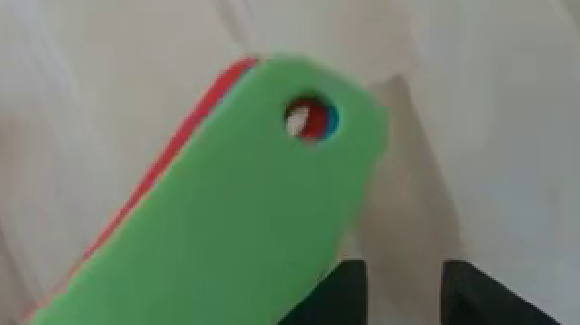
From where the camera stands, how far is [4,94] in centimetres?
18.4

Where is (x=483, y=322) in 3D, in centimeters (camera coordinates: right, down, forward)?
(2.5, 2.1, 7.9)

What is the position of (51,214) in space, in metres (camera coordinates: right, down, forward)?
(-0.064, 0.014, 0.178)

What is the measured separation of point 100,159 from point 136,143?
10 mm

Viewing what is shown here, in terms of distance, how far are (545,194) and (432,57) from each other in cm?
4.9

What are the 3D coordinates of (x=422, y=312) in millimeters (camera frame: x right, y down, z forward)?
(36, 40, 166)

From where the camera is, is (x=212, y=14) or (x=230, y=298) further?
(x=212, y=14)

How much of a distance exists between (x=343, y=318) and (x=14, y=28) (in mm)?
147

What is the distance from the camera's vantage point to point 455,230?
0.553ft

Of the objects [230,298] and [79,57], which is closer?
[230,298]

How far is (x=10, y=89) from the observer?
18.4 cm

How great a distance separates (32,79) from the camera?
0.184 meters

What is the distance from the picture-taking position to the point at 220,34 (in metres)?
0.182

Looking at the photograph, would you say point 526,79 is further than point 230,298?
Yes

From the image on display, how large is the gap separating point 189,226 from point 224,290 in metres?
0.012

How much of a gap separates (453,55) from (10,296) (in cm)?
13.7

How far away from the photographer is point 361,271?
98 millimetres

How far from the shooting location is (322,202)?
0.372 ft

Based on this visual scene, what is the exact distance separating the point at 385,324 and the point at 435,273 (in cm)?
1.9

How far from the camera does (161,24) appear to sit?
7.23 inches

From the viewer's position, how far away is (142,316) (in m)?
0.105
